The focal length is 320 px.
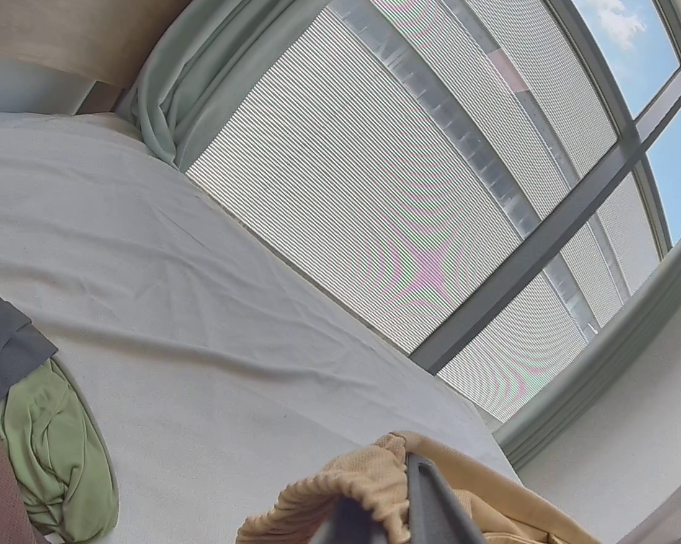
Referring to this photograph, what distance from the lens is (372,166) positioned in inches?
46.95

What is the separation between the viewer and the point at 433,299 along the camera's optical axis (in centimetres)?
145.5

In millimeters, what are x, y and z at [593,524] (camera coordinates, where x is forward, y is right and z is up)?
(1121, 1366, -1421)

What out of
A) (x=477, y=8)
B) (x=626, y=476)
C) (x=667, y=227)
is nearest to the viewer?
(x=477, y=8)

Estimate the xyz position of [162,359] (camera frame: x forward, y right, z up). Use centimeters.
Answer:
(39.2, -23.7, -11.1)

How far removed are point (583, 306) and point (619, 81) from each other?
126.1cm

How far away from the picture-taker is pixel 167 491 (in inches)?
10.17

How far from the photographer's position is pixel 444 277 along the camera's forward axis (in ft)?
4.650

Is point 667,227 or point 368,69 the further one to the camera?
point 667,227

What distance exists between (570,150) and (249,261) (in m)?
1.523

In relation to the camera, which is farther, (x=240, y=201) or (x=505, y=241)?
(x=505, y=241)

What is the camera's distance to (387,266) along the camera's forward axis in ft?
4.436

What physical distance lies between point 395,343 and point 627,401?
5.075 ft

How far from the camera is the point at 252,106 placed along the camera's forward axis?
1048 millimetres

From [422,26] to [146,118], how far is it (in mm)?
993

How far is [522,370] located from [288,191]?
1.497 m

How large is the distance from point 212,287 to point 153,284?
0.499 ft

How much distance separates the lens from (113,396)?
0.299 meters

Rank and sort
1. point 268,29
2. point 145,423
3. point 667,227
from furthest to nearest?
point 667,227, point 268,29, point 145,423

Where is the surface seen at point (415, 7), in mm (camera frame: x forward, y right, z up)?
(980, 242, 991)

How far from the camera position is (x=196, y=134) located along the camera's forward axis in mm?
970

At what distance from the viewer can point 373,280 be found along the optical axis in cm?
136.5

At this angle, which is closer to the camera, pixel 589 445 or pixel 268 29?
pixel 268 29
